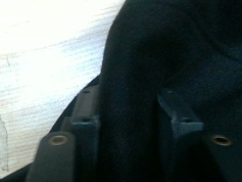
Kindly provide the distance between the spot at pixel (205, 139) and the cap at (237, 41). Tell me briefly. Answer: About 7.5 cm, straight-line.
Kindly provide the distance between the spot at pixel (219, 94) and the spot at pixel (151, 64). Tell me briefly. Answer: About 4.5 cm, straight-line.
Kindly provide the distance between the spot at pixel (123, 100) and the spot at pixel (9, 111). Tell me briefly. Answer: About 8.7 cm, straight-line.
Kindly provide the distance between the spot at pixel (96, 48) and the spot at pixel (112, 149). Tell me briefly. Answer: About 7.9 cm, straight-line.
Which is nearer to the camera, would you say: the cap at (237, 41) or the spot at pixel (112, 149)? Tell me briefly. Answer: The spot at pixel (112, 149) is nearer the lens.
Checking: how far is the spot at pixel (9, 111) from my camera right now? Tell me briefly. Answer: Approximately 13.6 cm.
